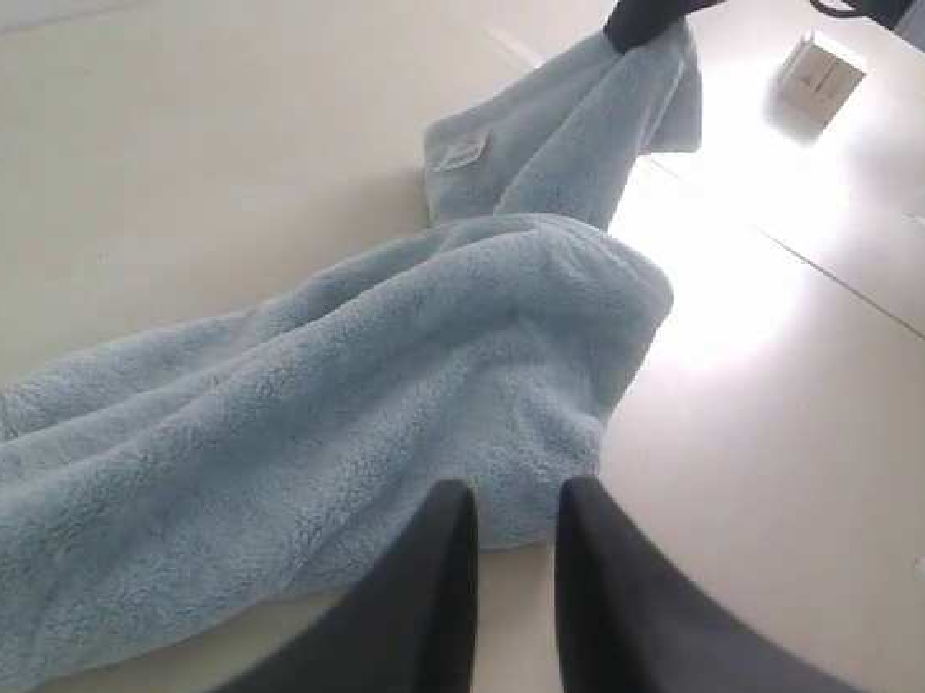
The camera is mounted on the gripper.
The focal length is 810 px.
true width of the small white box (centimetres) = 9.0
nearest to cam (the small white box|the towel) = towel
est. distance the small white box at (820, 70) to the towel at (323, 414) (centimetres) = 94.7
